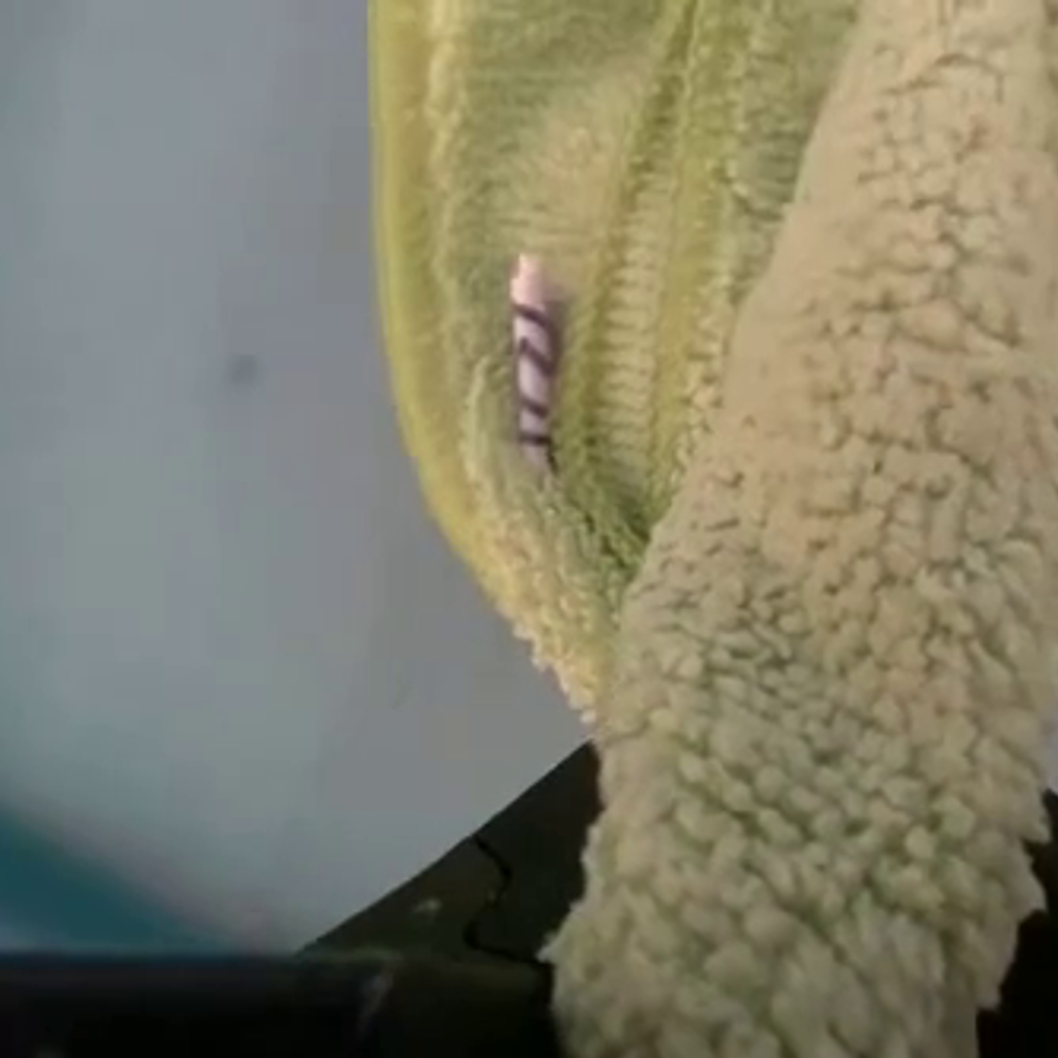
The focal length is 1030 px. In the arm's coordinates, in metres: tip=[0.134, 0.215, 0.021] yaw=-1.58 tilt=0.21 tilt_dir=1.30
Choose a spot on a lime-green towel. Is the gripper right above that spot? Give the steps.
Lime-green towel: pixel (806, 831)
Where the gripper would land: (803, 650)
Offset right in the image ≈ 0.007 m
Offset up in the image ≈ 0.017 m (measured in the arm's xy plane; from this camera angle, the point appears below the landing spot)
Image right, in the arm's axes = (cos(yaw), sin(yaw)) = (cos(-1.58), sin(-1.58)) = (-0.009, -1.000)
Image up, in the arm's axes = (-sin(yaw), cos(yaw)) = (1.000, -0.009)
Move = offset right · image right + offset up · image up = 0.007 · (-0.009, -1.000) + 0.017 · (1.000, -0.009) = (0.017, -0.007) m
Target = tip + move = (0.134, 0.215) + (0.017, -0.007) = (0.151, 0.208) m
Distance to move = √(0.017² + (-0.007)²) = 0.018 m
Lined up (within 0.02 m)? 0.018 < 0.02, so yes
